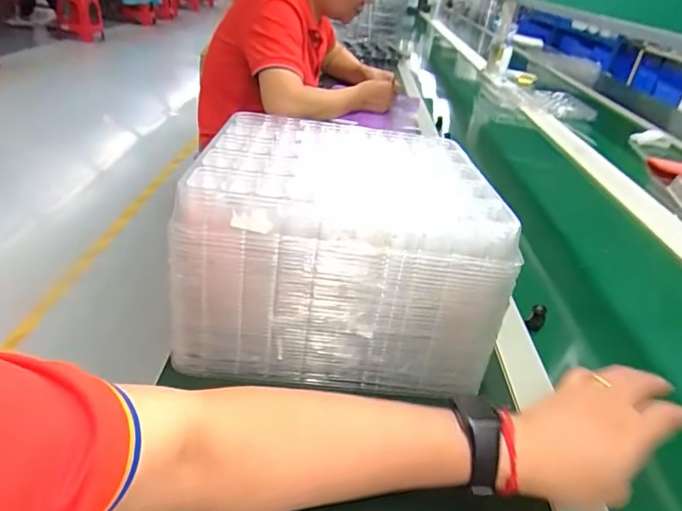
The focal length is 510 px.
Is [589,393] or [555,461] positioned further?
[589,393]

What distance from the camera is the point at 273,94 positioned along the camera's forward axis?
1.091 meters

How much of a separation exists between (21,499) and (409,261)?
0.261 meters

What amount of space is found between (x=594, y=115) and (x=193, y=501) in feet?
5.031

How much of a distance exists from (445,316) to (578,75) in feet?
8.019

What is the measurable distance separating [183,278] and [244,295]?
47 mm

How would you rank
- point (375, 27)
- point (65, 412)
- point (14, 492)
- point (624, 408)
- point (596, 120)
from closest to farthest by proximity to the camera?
point (14, 492) → point (65, 412) → point (624, 408) → point (596, 120) → point (375, 27)

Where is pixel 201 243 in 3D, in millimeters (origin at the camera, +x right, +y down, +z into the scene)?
(-99, -9, 359)

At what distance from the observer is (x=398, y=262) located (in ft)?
1.213

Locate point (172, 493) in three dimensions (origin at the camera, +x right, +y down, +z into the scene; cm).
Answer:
(-9.5, 13.4, 28.6)

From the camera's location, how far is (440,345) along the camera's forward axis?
1.333ft

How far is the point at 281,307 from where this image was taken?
38.5cm

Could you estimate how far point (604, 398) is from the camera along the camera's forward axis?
1.133 ft

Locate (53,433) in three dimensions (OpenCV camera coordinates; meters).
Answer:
(-0.121, 0.075, 0.212)

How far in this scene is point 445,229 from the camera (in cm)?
35.8

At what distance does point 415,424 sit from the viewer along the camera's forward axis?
1.050ft

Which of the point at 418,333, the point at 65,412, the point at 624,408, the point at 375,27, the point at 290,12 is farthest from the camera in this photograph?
the point at 375,27

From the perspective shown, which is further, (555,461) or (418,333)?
(418,333)

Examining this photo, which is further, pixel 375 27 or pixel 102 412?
pixel 375 27

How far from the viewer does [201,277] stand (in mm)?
373

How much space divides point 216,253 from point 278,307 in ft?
0.205

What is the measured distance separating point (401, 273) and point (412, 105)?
110.4cm

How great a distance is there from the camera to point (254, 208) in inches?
13.94
